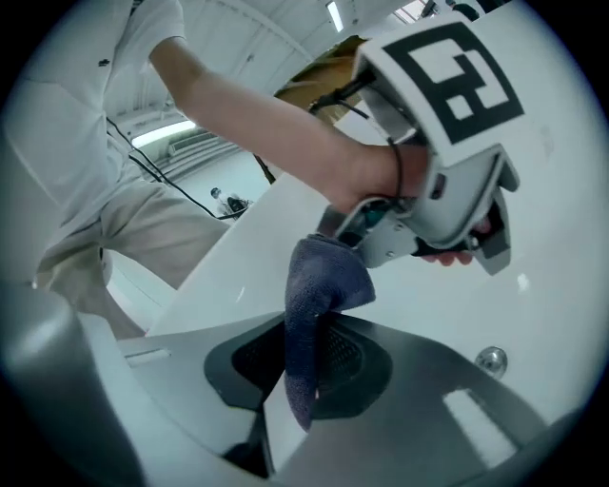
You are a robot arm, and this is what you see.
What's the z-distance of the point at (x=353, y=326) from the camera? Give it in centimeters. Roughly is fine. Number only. 7
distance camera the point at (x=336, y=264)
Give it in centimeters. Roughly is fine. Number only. 9
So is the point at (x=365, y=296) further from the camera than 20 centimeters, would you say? no
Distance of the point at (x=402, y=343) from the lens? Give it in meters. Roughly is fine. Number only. 0.05
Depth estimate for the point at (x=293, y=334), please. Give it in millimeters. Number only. 81
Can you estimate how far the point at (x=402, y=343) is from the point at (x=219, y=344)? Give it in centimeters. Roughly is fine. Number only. 8
